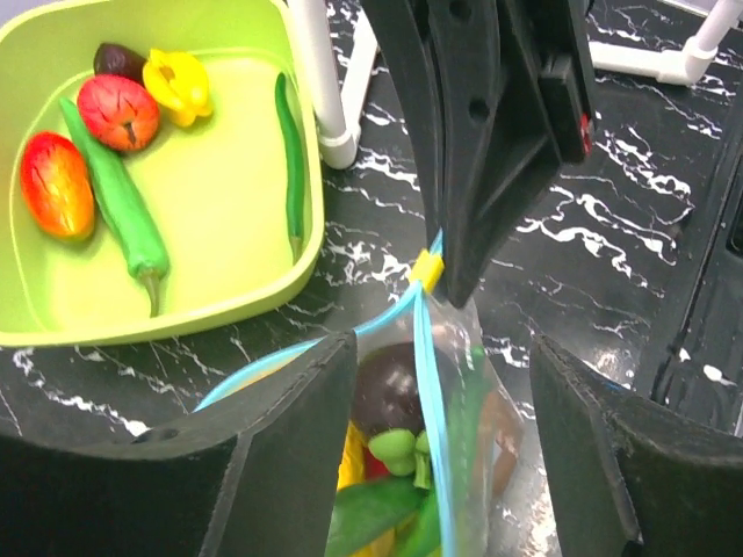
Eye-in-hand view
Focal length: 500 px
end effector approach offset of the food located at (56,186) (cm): 25.6
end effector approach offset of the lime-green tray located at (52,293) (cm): 18.9
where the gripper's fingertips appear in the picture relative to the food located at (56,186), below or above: below
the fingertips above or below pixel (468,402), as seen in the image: above
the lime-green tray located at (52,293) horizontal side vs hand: left
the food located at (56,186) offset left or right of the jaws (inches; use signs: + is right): -13.2
